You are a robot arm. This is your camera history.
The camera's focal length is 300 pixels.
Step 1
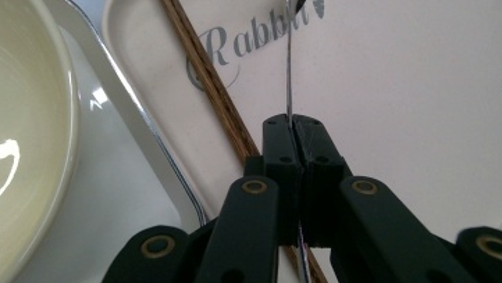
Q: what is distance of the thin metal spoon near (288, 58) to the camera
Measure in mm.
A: Around 176 millimeters.
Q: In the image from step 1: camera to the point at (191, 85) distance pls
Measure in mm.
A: About 156 millimeters.
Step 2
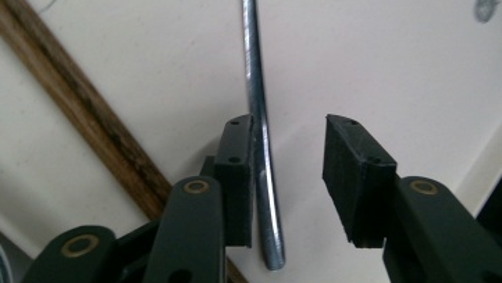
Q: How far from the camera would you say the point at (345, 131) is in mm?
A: Estimated at 90 millimeters.
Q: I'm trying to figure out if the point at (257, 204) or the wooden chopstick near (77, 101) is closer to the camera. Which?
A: The wooden chopstick near (77, 101) is closest.
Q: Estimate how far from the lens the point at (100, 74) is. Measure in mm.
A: Roughly 98 millimeters.
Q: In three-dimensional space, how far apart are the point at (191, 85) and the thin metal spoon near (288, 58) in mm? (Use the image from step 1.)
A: The distance is about 60 millimeters.
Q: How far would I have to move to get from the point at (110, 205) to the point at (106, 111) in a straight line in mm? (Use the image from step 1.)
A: Roughly 44 millimeters.
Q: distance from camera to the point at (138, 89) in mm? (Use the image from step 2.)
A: Close to 103 millimeters.
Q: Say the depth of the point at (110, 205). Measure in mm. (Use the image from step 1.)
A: 142 millimeters.
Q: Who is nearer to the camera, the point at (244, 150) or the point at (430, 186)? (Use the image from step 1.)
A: The point at (244, 150).
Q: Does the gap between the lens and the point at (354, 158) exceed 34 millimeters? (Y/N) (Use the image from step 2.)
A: Y
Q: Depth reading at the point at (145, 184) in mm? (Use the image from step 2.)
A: Roughly 103 millimeters from the viewpoint.
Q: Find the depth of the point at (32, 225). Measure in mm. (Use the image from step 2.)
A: About 88 millimeters.
